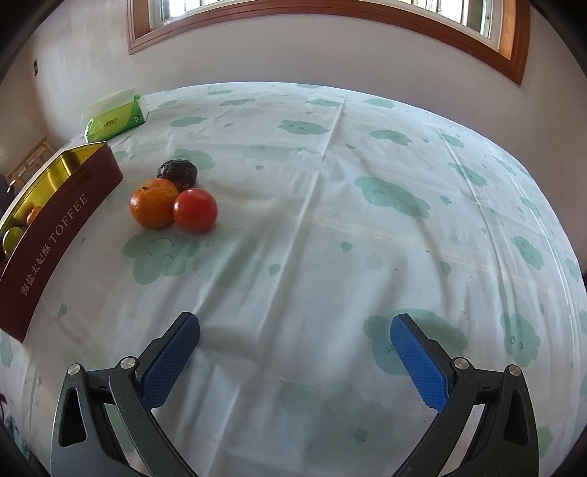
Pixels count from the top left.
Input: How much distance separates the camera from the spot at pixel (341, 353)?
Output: around 0.105 meters
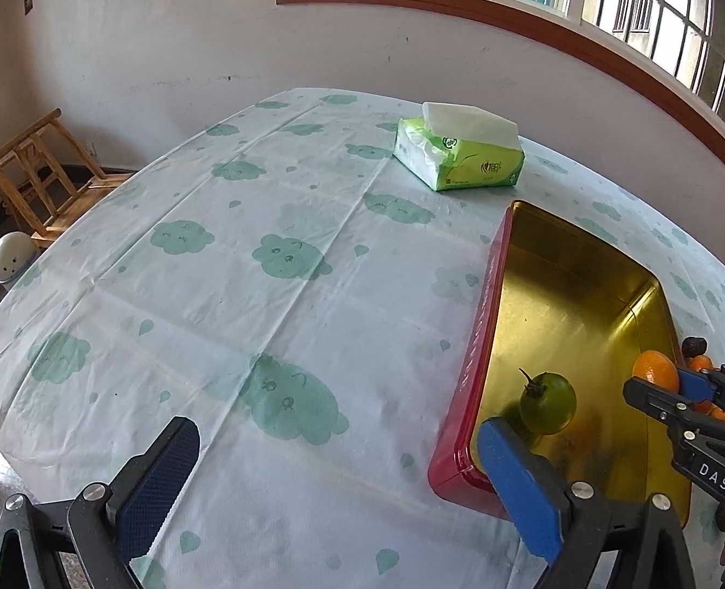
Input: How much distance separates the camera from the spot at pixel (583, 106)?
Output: around 0.591 meters
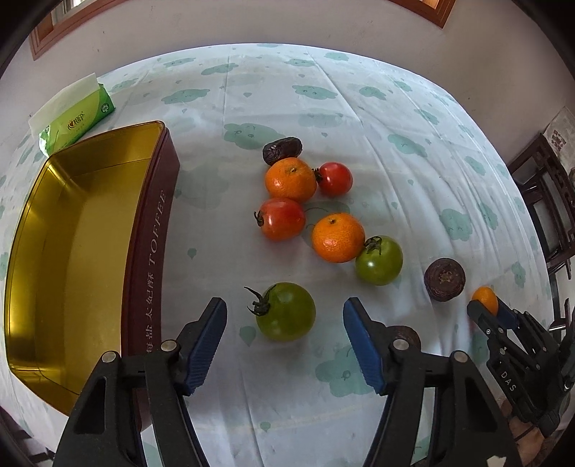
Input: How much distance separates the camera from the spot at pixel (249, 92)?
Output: around 0.251 meters
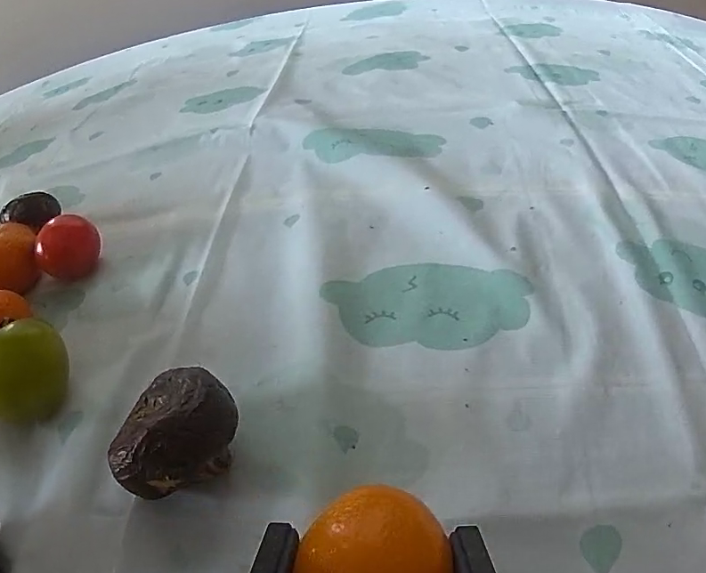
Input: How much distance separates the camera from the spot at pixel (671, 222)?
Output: around 0.211 meters
